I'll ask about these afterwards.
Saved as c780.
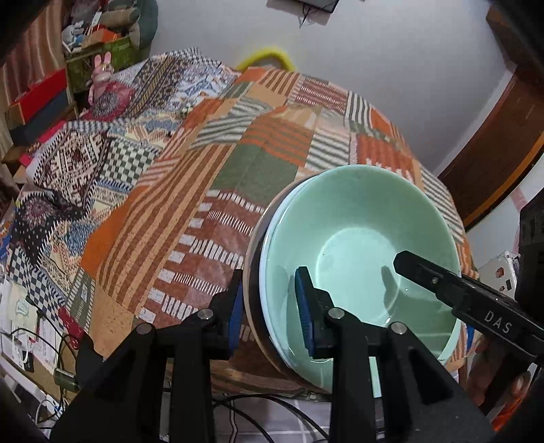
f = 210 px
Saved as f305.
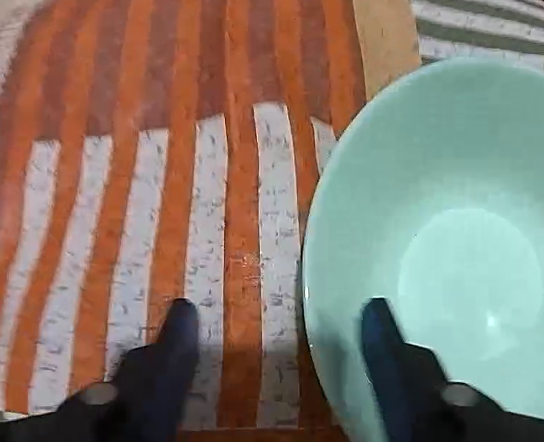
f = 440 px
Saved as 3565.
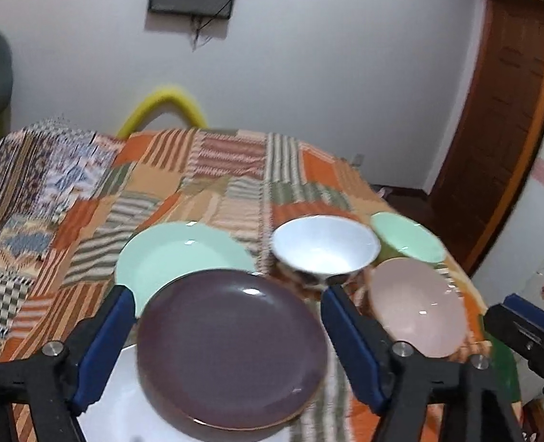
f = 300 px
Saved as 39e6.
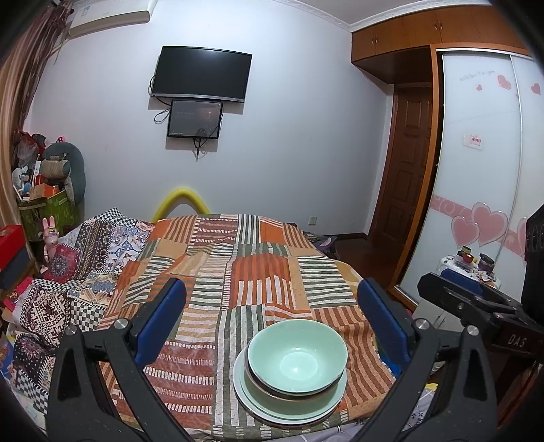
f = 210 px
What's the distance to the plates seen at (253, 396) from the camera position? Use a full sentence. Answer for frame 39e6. Seen from the camera, the plates seen at (253, 396) lie at a depth of 23.1cm.
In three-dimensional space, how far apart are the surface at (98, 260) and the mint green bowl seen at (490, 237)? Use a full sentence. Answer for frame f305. As the crow flies, the surface at (98, 260) to the mint green bowl seen at (490, 237) is 14.2cm.
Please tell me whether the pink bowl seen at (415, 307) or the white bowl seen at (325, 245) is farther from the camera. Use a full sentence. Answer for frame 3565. Between the pink bowl seen at (415, 307) and the white bowl seen at (325, 245), the greater distance from the camera belongs to the white bowl.
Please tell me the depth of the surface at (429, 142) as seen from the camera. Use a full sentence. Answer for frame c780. Seen from the camera, the surface at (429, 142) lies at a depth of 159.1cm.
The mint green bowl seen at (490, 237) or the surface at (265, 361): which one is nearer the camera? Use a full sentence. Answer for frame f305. Of the mint green bowl seen at (490, 237) and the surface at (265, 361), nearest the camera position is the surface at (265, 361).
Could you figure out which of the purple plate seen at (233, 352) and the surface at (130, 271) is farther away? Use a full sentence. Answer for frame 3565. Seen from the camera, of the purple plate seen at (233, 352) and the surface at (130, 271) the further one is the surface at (130, 271).
